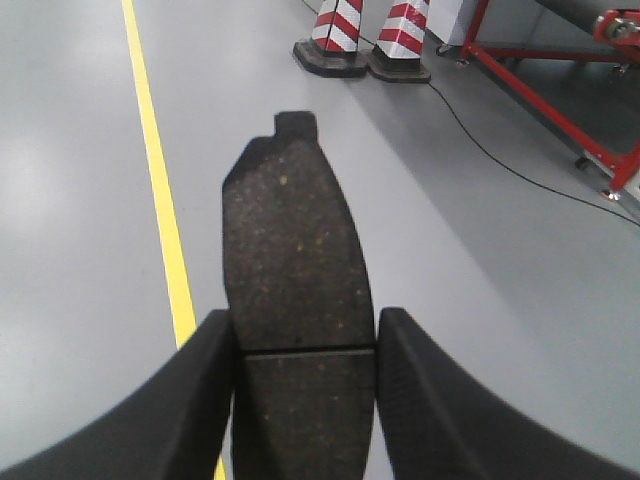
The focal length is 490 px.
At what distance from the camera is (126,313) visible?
129.2 centimetres

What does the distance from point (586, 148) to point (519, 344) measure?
1.284 meters

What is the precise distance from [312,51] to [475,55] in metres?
1.161

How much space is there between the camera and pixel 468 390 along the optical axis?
0.093 meters

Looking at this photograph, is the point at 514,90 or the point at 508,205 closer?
the point at 508,205

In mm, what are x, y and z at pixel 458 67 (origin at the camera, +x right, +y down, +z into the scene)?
(945, -947, 3096)

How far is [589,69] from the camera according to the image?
342.3 centimetres

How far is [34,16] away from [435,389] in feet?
9.798

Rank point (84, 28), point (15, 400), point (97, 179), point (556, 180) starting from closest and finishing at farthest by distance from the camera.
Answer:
1. point (15, 400)
2. point (97, 179)
3. point (556, 180)
4. point (84, 28)

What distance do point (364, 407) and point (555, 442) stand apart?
55 millimetres

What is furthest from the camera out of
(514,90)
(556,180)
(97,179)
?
(514,90)

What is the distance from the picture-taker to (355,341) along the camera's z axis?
12.5 centimetres

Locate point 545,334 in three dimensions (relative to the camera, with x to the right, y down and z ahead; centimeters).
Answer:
(73.6, 35.9, 153.3)

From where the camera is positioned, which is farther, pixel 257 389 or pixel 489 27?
pixel 489 27

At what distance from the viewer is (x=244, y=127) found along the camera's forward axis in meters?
2.092

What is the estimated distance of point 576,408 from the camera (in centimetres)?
134.7

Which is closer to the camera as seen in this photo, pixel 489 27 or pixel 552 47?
pixel 489 27

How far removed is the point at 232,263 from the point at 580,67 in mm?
3960

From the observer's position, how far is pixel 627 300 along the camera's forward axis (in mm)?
1723

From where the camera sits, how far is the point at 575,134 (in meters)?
2.354

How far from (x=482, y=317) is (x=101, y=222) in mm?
1212

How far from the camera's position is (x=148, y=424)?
8.3 centimetres

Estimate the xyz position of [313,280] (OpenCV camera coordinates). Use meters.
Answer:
(0.002, 0.016, 0.125)
